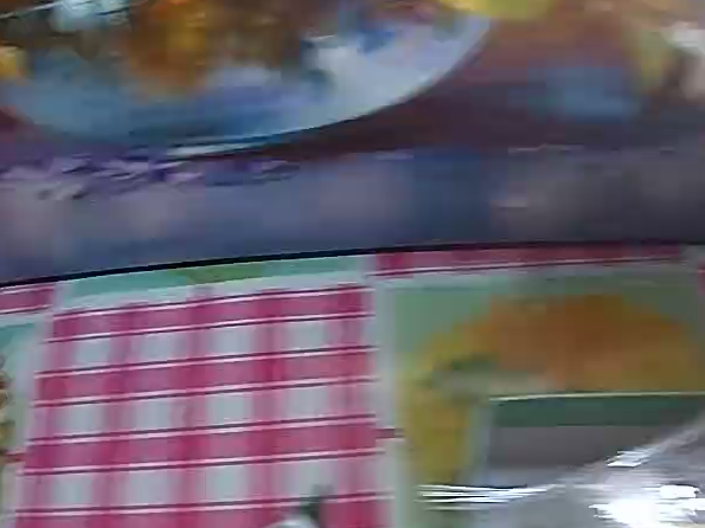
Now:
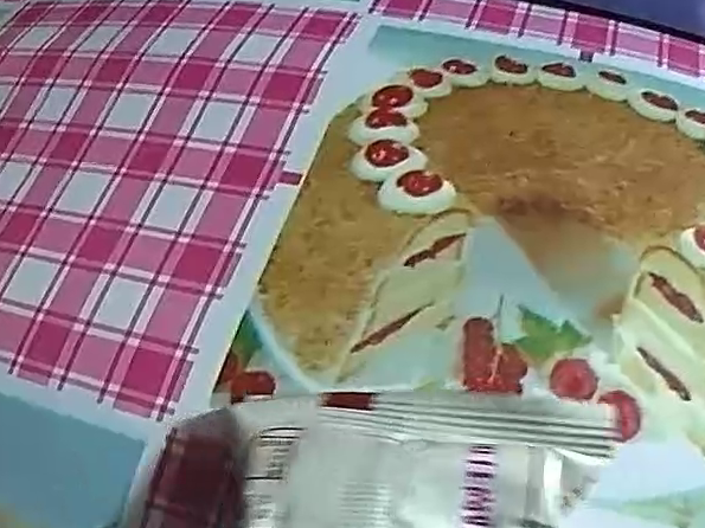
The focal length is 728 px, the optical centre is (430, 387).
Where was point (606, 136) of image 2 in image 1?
out of view
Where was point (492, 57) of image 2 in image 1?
out of view
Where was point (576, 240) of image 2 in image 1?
out of view
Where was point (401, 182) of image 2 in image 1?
out of view
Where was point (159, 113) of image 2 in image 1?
out of view
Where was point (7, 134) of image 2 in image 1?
out of view
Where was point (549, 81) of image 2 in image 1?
out of view
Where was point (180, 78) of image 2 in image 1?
out of view
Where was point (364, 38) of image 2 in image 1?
out of view
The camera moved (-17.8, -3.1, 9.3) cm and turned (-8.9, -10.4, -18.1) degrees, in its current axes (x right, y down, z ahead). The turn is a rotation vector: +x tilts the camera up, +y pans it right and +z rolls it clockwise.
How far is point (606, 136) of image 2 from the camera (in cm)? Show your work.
Match in image 1: out of view, so can't triangulate
Depth ≈ 16.1 cm
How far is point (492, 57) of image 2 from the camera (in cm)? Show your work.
Match in image 1: out of view, so can't triangulate
Depth ≈ 17.3 cm
